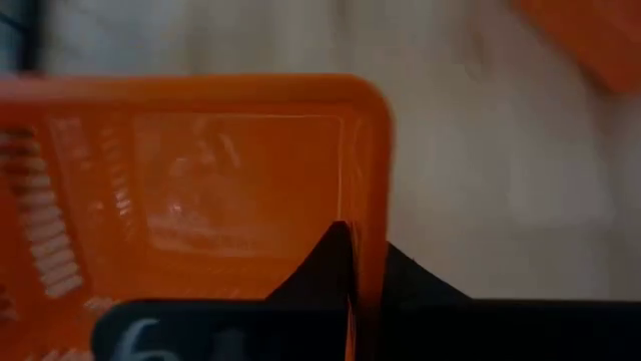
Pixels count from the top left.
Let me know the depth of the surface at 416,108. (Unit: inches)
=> I'd estimate 8.0 inches.
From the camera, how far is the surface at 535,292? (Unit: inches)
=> Roughly 6.5 inches from the viewpoint.
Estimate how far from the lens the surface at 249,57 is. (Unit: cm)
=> Approximately 26.1 centimeters.
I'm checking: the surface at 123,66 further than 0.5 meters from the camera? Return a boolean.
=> false
